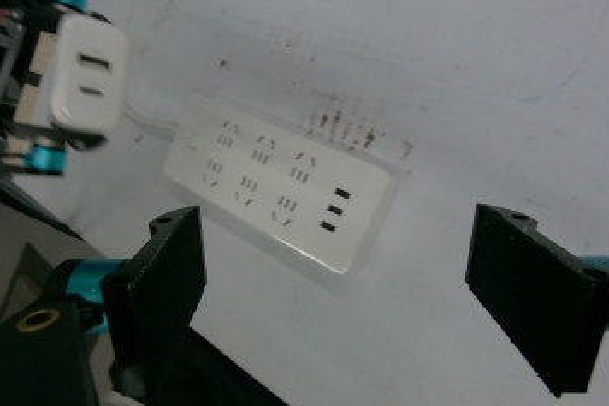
To grasp the white power strip @ (308, 194), what opening width is needed? 8.8 cm
Report the depth value at the small white plug adapter @ (93, 47). 15.9 cm
